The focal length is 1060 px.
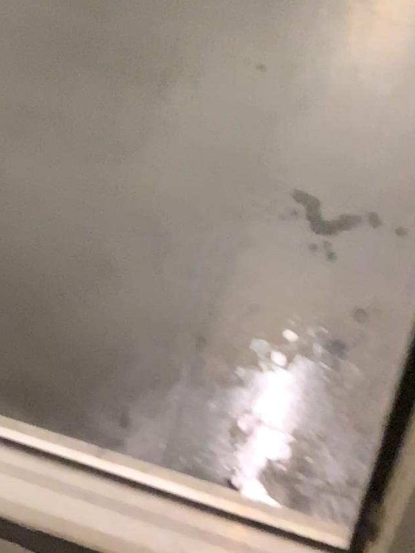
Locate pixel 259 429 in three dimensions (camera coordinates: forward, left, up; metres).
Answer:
(1.30, -0.06, -0.18)

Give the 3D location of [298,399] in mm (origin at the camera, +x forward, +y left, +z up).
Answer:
(1319, -108, -146)

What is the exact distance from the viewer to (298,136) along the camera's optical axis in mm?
1522

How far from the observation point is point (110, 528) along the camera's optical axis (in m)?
1.19

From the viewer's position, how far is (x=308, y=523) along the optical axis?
3.97 ft

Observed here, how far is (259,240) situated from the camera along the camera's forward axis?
4.69 feet

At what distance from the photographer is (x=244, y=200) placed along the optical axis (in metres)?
1.46

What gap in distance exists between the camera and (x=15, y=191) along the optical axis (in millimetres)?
1472

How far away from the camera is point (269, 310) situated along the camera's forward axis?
1.38 metres

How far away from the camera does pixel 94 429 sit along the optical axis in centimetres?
129

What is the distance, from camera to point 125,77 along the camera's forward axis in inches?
62.3
